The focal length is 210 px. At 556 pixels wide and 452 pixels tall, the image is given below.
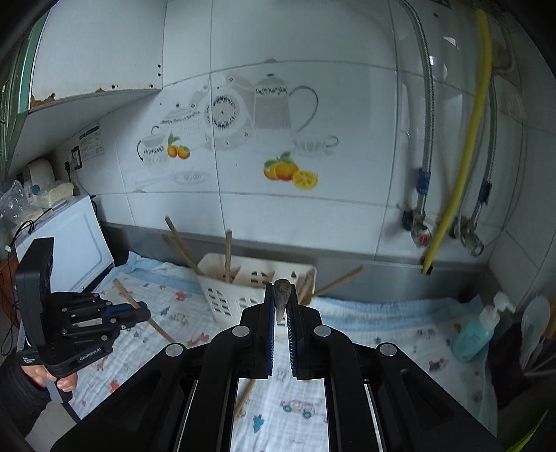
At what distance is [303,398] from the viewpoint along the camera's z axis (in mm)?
269

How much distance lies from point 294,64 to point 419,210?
12.71 inches

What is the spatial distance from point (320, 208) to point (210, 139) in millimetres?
250

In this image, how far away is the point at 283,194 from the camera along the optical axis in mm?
395

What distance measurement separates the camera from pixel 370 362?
0.063m

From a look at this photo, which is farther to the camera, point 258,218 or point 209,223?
point 209,223

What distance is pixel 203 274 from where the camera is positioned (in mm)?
329

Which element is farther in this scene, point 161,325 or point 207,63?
point 161,325

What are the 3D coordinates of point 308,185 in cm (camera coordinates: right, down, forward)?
(5.6, -9.2, 37.4)

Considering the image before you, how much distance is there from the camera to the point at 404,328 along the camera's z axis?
362 mm

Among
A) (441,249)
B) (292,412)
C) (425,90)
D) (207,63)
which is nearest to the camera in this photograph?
(425,90)

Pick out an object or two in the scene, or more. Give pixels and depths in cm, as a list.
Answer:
- loose chopstick (245, 397): 26.8 cm
- cloth-covered desk (381, 334): 35.9 cm

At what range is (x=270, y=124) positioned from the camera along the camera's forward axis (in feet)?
1.093

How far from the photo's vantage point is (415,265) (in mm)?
369

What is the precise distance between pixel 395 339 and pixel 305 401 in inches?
8.41

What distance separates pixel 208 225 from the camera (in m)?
0.477

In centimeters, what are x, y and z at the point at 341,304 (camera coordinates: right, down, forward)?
(14.0, 14.7, 43.6)

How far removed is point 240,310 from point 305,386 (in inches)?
6.81
